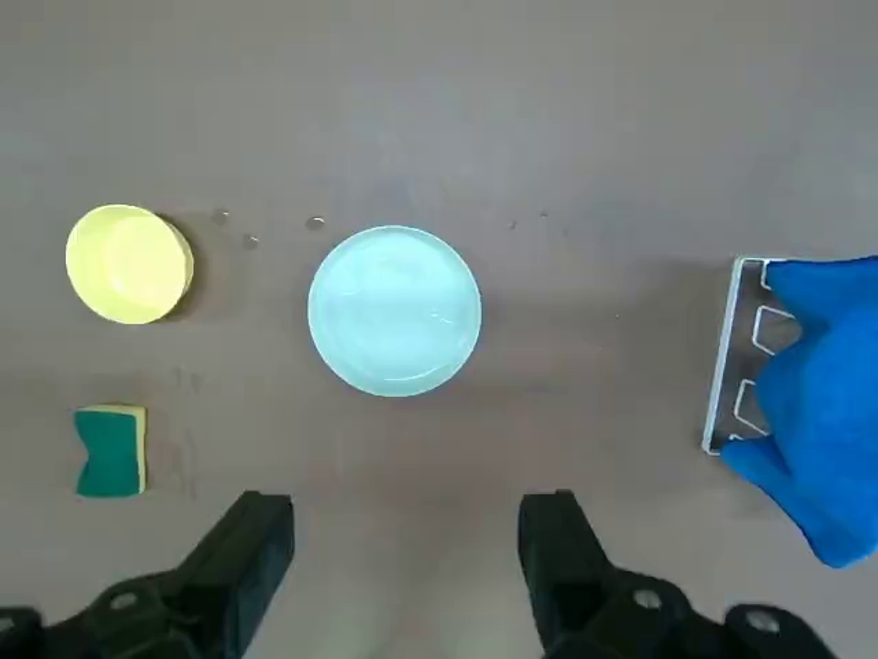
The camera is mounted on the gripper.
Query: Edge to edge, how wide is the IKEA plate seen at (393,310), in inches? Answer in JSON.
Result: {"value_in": 7.3}
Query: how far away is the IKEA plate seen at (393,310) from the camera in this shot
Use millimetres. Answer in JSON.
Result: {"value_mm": 580}
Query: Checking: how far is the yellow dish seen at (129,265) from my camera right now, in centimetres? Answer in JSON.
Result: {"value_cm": 56.3}
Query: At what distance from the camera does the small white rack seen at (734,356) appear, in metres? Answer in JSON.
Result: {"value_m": 0.598}
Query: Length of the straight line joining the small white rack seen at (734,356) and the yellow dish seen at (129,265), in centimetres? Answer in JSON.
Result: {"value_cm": 67.4}
